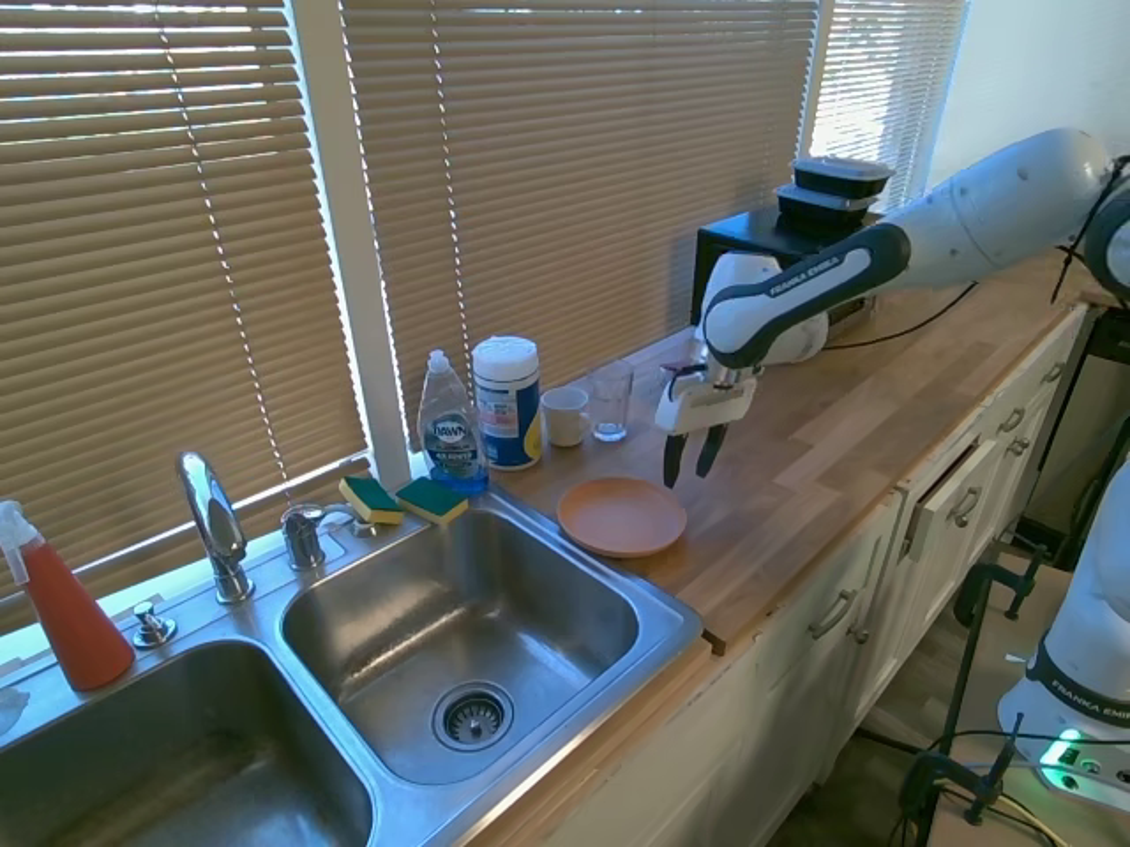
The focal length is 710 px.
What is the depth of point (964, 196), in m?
0.69
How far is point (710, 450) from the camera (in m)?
1.10
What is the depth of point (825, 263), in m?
0.77
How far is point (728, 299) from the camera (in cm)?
84.9
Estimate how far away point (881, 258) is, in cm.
73.0
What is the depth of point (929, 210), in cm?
72.2
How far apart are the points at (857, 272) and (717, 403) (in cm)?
32.4
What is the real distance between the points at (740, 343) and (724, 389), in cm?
17.5
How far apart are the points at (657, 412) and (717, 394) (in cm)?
10.4
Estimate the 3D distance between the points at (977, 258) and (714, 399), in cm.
39.5
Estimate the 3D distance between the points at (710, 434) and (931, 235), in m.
0.46
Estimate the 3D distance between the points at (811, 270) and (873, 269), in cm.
6.6
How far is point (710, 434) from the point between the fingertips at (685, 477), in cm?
7.6
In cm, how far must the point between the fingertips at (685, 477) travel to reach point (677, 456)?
7.8
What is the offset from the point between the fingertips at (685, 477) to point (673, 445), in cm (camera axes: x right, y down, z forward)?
-2.9, -5.1, -6.6
